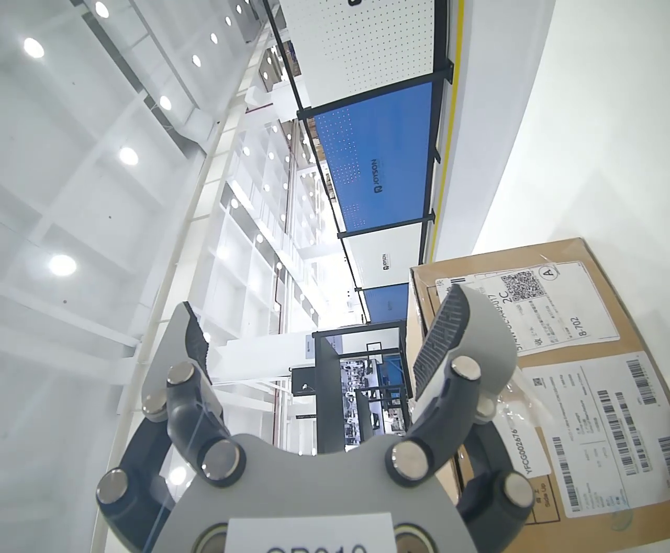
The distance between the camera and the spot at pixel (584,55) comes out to 174 mm.
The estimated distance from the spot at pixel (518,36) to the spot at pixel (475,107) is 541 mm.
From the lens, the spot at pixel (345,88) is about 1843 mm away.
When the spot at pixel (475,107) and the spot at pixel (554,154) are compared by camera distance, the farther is the spot at pixel (475,107).
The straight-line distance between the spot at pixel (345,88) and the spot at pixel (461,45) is 804 mm.
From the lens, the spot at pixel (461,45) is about 1487 mm away.
